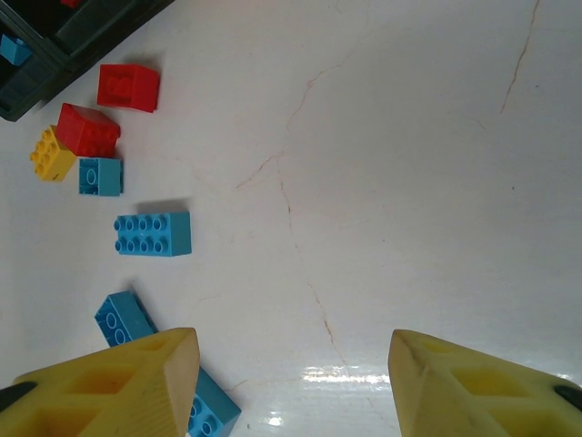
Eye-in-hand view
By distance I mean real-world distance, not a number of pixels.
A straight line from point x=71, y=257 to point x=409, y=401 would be 0.376 m long.
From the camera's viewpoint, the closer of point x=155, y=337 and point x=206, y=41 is point x=155, y=337.
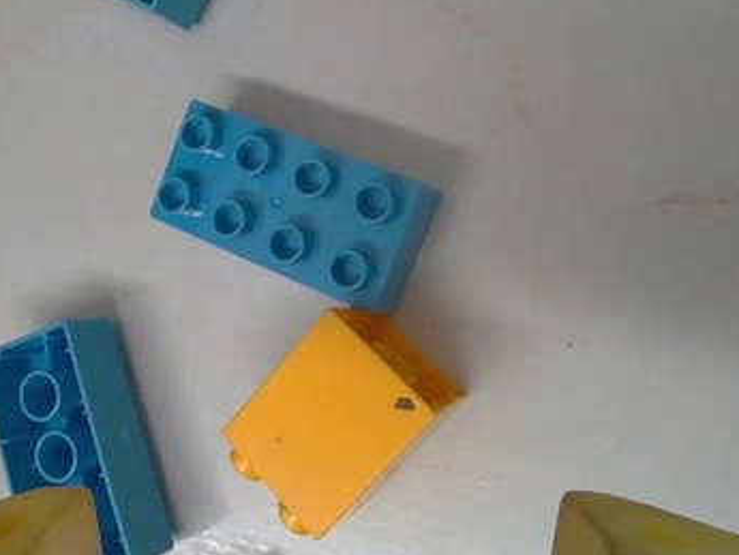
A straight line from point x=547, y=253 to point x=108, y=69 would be 0.133 m long.
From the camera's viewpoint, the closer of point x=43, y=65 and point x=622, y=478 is point x=622, y=478.
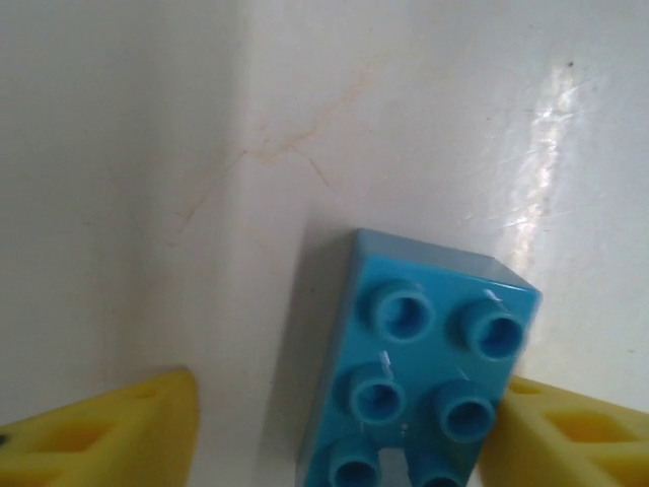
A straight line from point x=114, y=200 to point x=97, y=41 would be 0.030 m long.
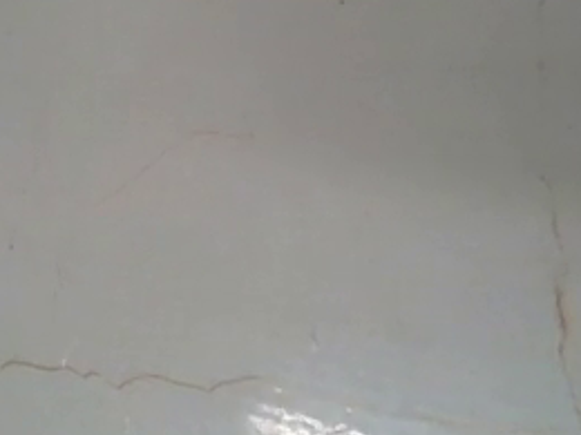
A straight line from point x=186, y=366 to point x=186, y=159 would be 0.055 m long.
